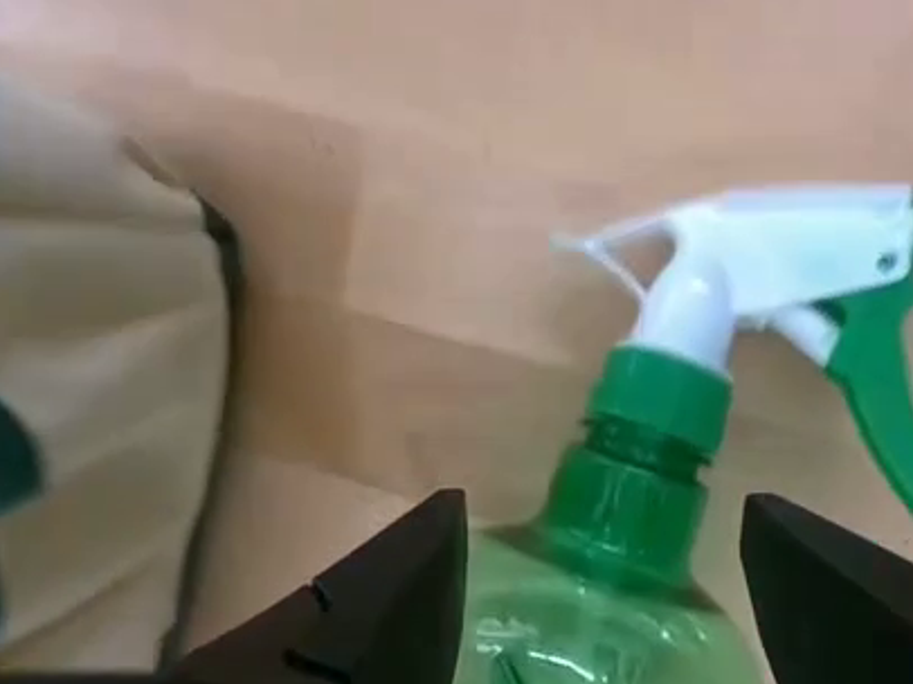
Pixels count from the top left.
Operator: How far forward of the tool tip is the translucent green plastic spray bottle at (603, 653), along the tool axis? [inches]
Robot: 0.6
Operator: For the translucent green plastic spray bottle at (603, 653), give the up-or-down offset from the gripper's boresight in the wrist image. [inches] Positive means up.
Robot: -1.4
